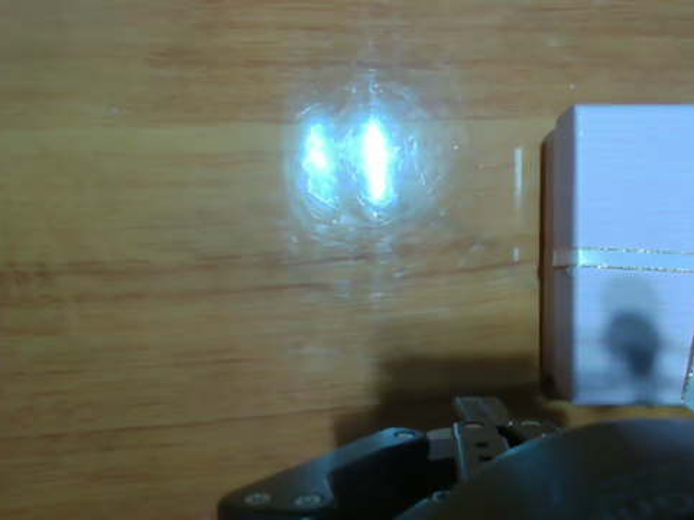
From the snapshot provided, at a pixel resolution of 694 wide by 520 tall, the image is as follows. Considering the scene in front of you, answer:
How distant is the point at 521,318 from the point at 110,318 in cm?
25.6

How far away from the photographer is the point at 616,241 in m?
0.323

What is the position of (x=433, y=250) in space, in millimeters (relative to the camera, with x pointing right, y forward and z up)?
(53, 404, 6)

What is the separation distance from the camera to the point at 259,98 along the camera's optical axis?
406 millimetres

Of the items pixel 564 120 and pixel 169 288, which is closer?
pixel 564 120

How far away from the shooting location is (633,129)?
0.321 metres

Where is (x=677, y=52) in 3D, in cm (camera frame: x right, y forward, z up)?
(20.0, 39.3, 12.6)

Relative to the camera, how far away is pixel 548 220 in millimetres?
385

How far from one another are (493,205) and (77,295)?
10.43 inches

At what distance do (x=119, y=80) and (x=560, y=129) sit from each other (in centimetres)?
26.5

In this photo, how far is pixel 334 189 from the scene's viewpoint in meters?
0.405

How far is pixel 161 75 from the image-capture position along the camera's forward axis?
1.339ft

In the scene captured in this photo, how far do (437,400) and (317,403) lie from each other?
7.5 centimetres

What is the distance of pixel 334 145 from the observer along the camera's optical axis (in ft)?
1.327

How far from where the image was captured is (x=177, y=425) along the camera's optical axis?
0.413 meters

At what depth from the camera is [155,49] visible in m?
0.408

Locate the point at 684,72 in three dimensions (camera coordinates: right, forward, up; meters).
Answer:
(0.205, 0.393, 0.114)

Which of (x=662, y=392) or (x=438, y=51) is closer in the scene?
(x=662, y=392)

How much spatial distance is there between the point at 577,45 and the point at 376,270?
0.603 feet

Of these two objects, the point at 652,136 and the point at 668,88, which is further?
the point at 668,88

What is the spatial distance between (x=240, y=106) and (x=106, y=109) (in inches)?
3.27
